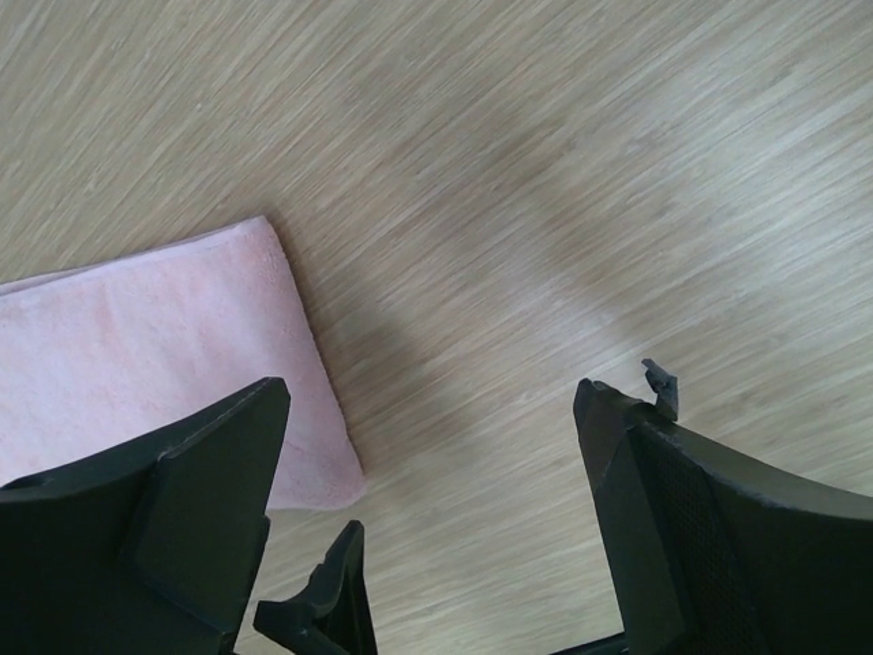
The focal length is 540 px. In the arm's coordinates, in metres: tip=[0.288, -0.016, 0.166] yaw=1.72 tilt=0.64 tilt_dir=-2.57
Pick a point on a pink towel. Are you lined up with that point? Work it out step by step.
Pink towel: pixel (123, 347)
Where the gripper would land if lowered straight down: (516, 280)
Error right in the picture ≈ -0.269 m
Error up in the picture ≈ -0.063 m
Picture right, in the arm's axes = (cos(yaw), sin(yaw)) = (cos(1.72), sin(1.72)) = (-0.149, 0.989)
Picture up, in the arm's axes = (-sin(yaw), cos(yaw)) = (-0.989, -0.149)
Move = error right × picture right + error up × picture up = -0.269 × (-0.149, 0.989) + (-0.063) × (-0.989, -0.149) = (0.102, -0.257) m
New position = tip + move = (0.288, -0.016) + (0.102, -0.257) = (0.390, -0.273) m
Length of the move = √(0.102² + (-0.257)²) = 0.277 m
Lined up (within 0.02 m)? 0.277 ≥ 0.02, so no
